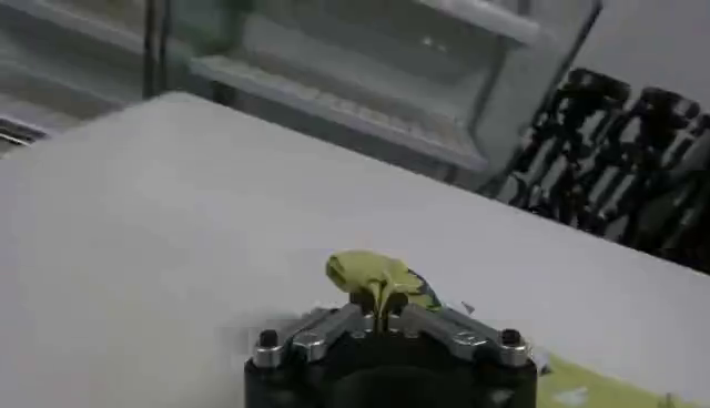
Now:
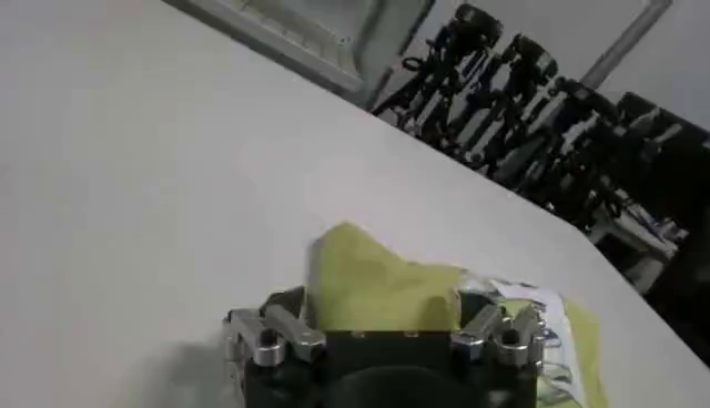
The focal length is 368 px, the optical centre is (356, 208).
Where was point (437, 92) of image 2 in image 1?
[562, 158]
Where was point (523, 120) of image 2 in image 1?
[662, 167]
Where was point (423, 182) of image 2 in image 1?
[594, 280]
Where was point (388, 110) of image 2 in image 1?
[509, 177]
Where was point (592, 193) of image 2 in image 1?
out of view
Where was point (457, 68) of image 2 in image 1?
[580, 131]
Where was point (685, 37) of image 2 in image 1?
out of view
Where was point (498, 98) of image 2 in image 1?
[629, 150]
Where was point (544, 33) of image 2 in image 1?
[671, 71]
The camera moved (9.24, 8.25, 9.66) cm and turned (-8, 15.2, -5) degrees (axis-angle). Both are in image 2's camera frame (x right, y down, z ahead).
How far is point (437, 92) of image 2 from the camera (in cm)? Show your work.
In image 1: (562, 158)
Lens distortion: small
Corrected for the turn = (562, 158) rotated by (8, -15.2, 5) degrees = (457, 125)
Parallax in y = 125 - 92 = 33 px
Pixels from centre = 125 - 208 = -83 px
Depth = (focal length × move down - pixels from centre × move ahead) / parallax = (368 × 8.25 - (-83) × 9.66) / 33 = (3036 - (-801.78)) / 33 = 3837.78 / 33 = 116.3 cm
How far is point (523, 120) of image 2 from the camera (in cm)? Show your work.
In image 1: (662, 167)
Lens distortion: small
Corrected for the turn = (662, 167) rotated by (8, -15.2, 5) degrees = (532, 144)
Parallax in y = 144 - 120 = 24 px
Pixels from centre = 144 - 208 = -64 px
Depth = (focal length × move down - pixels from centre × move ahead) / parallax = (368 × 8.25 - (-64) × 9.66) / 24 = (3036 - (-618.24)) / 24 = 3654.24 / 24 = 152.3 cm
